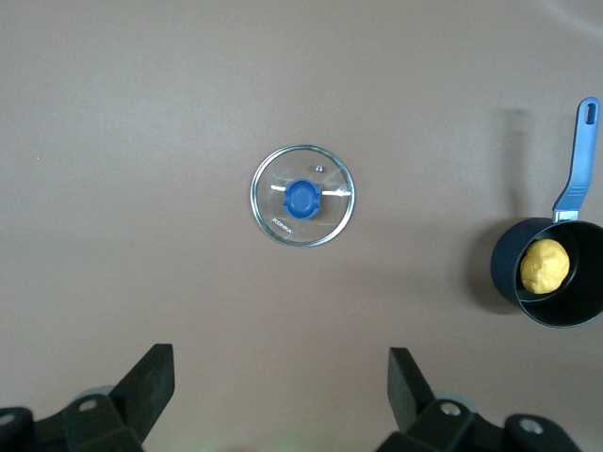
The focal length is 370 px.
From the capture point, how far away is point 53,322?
0.652 meters

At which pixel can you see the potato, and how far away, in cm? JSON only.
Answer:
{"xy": [545, 266], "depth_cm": 57.2}

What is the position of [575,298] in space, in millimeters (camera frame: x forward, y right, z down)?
(609, 455, 116)

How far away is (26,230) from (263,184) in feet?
1.373

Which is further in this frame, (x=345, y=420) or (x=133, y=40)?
(x=345, y=420)

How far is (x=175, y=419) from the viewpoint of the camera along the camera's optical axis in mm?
684

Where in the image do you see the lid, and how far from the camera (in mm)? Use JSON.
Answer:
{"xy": [301, 195], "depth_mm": 564}

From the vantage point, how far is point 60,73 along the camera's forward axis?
1.919 ft

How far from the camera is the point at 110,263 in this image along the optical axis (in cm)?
63.5

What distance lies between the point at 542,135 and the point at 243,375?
2.187 feet

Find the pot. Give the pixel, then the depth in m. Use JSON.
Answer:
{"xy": [504, 268], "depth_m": 0.595}

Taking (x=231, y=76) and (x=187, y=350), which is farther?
(x=187, y=350)

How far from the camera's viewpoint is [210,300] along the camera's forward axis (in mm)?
647

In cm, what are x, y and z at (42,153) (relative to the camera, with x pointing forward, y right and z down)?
(60.5, -43.7, -12.9)

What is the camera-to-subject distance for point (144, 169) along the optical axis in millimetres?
610

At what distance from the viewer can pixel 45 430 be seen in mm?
100

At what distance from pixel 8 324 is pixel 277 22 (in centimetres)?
70.4

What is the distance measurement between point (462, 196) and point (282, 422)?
0.527 m

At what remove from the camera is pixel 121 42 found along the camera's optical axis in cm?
57.8

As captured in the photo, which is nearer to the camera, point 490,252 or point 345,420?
point 490,252
